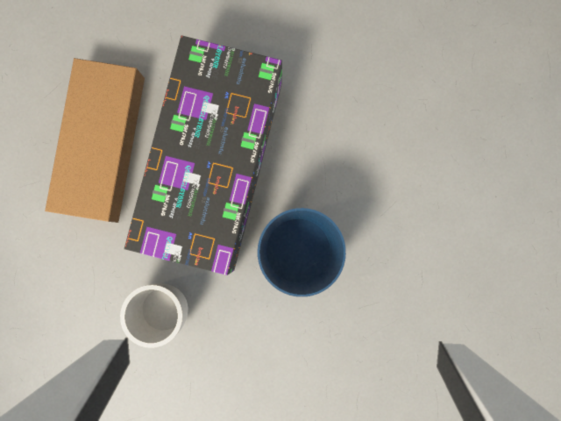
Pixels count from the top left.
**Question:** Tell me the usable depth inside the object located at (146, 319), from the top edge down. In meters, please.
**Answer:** about 0.05 m

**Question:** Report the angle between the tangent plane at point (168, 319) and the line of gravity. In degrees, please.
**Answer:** about 90 deg

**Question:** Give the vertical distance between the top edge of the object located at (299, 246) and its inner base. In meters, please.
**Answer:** about 0.08 m

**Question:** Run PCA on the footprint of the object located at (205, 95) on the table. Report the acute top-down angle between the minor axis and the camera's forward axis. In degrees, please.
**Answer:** about 76 deg

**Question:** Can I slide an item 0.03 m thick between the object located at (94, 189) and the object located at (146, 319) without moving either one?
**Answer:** yes

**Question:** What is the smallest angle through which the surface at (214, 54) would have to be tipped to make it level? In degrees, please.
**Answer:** about 0 deg

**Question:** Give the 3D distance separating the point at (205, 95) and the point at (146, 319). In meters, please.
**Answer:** about 0.23 m

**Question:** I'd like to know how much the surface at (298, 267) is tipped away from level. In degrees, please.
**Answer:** about 0 deg

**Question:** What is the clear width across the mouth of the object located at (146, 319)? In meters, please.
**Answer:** about 0.05 m

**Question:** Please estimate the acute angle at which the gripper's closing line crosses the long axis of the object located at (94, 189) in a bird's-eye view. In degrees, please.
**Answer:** about 81 deg

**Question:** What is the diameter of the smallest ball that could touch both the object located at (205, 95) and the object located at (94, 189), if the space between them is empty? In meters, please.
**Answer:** about 0.03 m

